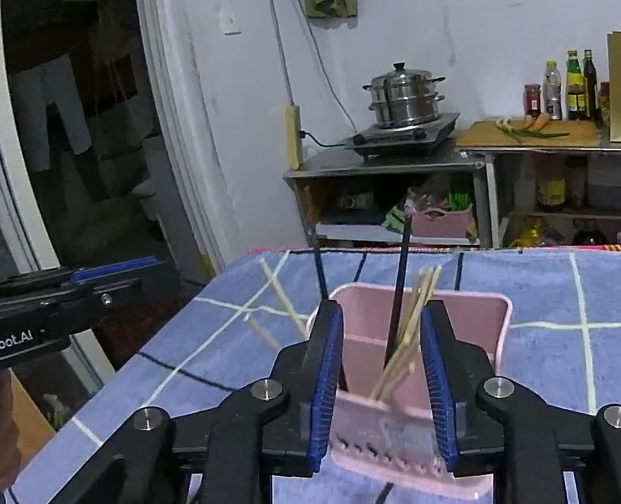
**Compute the depth of the surface at 310,442 in camera coordinates. Measure in centimetres. Say it as you would aloud.**
Seven centimetres

**Is the surface at 428,188 more than 160 centimetres from where the picture was taken? Return a boolean.**
False

**Compute the norm of the vector from the surface at 133,99 to the surface at 233,211. Measure in centimetres. Say it as you would aloud.**
Two hundred ten centimetres

